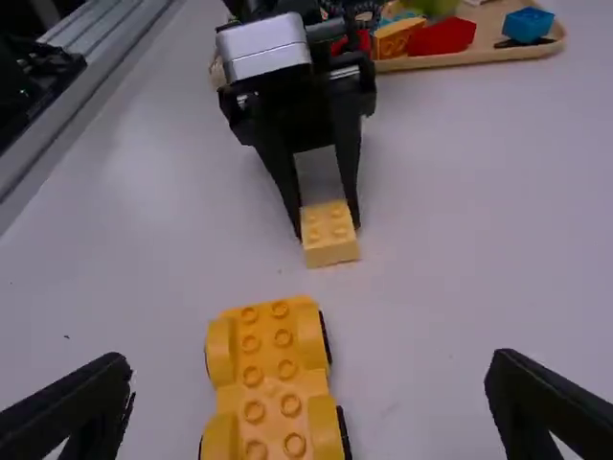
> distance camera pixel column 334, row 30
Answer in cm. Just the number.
20.6
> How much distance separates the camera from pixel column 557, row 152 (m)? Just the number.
0.279
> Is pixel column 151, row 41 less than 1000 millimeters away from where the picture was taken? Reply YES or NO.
YES
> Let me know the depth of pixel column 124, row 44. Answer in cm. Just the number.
46.4
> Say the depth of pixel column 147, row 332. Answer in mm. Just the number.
220
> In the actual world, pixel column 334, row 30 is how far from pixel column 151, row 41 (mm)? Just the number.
429
